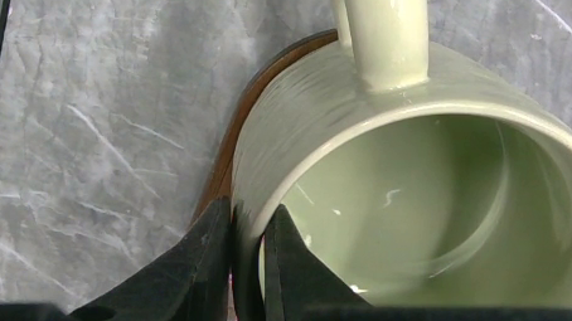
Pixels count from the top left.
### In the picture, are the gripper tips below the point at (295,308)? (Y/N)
N.

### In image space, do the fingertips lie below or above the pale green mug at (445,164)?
Below.

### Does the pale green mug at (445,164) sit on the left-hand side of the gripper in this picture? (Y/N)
N.

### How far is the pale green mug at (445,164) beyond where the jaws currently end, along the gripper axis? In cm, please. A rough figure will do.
3

